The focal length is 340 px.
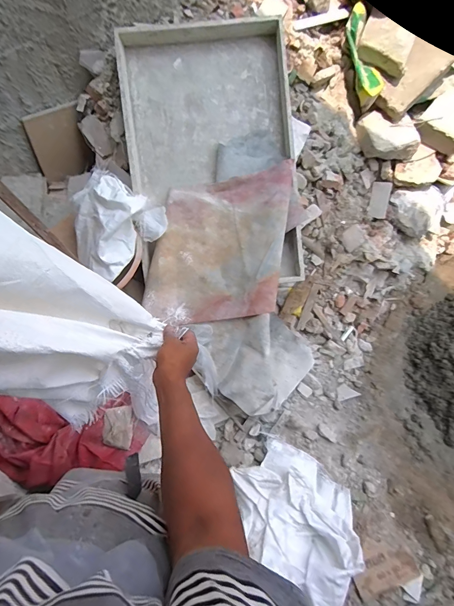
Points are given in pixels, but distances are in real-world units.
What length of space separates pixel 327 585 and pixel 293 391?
0.620m

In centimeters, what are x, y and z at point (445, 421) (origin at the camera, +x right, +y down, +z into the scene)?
(94.0, 51.0, 144.5)

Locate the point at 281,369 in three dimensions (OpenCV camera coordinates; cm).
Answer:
(22.9, 27.5, 140.3)

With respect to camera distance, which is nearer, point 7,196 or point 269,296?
point 7,196

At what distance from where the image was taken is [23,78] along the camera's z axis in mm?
1169

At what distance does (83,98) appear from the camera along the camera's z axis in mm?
1308

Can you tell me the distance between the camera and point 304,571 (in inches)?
42.40

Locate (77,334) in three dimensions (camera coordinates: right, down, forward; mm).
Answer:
(-223, 46, 500)

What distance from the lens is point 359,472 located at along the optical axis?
1308mm

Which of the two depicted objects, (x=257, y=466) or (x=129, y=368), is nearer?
(x=129, y=368)

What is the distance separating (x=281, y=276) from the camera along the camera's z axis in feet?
4.304

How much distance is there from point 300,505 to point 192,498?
964 mm

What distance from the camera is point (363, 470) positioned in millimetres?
1311

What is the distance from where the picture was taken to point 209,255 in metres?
1.281

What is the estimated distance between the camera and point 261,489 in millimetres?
1195

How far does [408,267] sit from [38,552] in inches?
68.20

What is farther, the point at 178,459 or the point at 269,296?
the point at 269,296

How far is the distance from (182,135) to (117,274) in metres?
0.618

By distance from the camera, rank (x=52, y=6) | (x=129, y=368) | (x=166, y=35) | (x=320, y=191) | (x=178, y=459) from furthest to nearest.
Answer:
(x=320, y=191) → (x=166, y=35) → (x=52, y=6) → (x=129, y=368) → (x=178, y=459)

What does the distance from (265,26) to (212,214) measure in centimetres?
71.4

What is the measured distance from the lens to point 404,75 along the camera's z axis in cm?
130.6

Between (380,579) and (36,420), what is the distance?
128.5 cm

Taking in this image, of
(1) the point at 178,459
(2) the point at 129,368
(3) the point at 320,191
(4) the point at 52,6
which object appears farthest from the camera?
(3) the point at 320,191
